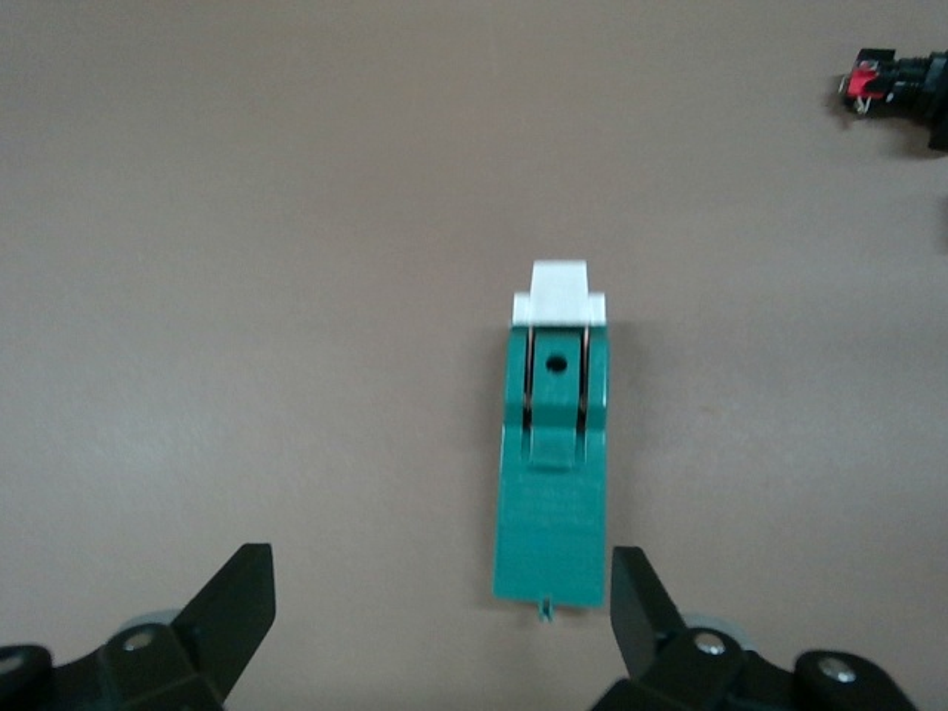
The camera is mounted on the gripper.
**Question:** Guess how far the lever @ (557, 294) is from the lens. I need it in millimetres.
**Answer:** 234 mm

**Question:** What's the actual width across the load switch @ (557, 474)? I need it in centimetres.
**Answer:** 4.3 cm

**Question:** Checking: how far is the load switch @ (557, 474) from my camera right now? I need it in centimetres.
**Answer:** 23.1 cm

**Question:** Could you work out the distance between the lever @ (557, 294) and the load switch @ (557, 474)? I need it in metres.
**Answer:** 0.073 m

